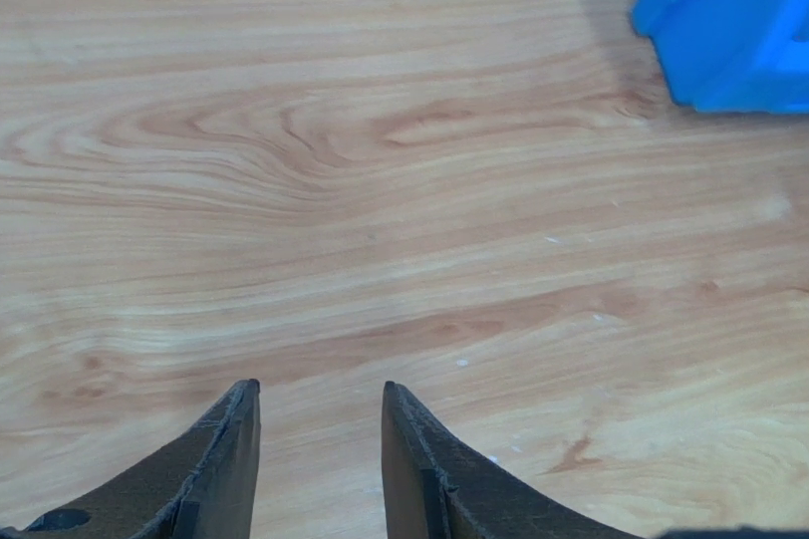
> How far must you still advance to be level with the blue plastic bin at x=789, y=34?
Around 17.9 centimetres forward.
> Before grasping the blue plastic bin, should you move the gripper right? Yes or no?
yes
